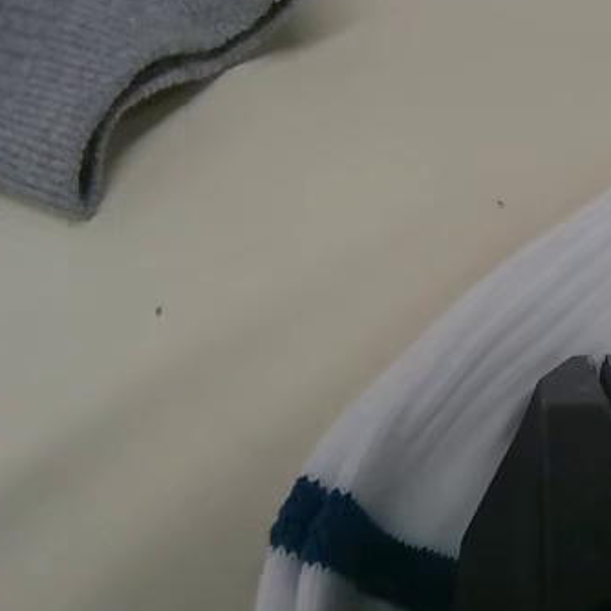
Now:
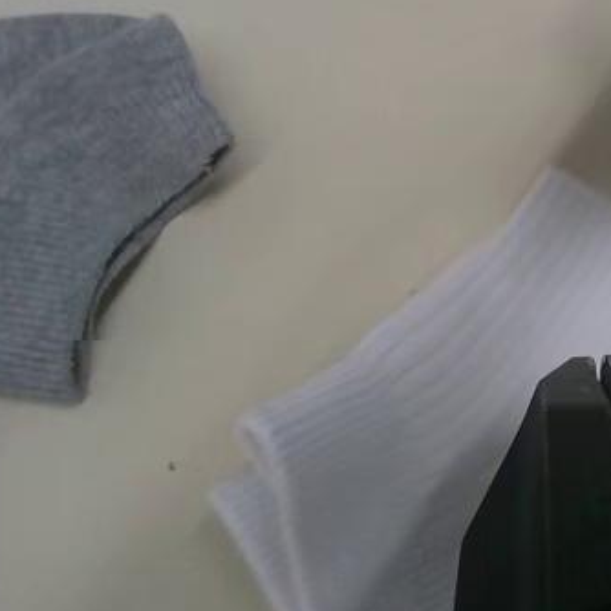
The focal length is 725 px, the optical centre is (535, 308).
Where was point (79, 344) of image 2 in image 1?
[90, 154]
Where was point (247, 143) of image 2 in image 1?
[339, 4]
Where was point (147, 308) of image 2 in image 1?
[180, 147]
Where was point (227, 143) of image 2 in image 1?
out of view
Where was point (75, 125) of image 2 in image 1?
out of view
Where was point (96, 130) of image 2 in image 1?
out of view
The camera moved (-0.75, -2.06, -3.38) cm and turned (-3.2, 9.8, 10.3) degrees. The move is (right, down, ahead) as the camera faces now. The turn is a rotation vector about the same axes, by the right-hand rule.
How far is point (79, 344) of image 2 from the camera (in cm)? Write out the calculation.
Match in image 1: (90, 154)
Lens distortion: too large to triangulate
Estimated depth ~ 12.8 cm
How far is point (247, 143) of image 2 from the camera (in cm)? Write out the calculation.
Match in image 1: (339, 4)
Lens distortion: small
With the camera's turn undone = (339, 4) rotated by (3.2, -9.8, -10.3) degrees = (130, -13)
Parallax in y = -13 - 143 = -156 px
Pixels from centre = -13 - 308 = -321 px
Depth = (focal length * move down - pixels from centre * move ahead) / parallax = (725 * (-2.06) - (-321) * (-3.38)) / (-156) = (-1493.5 - 1084.98) / (-156) = -2578.48 / (-156) = 16.5 cm
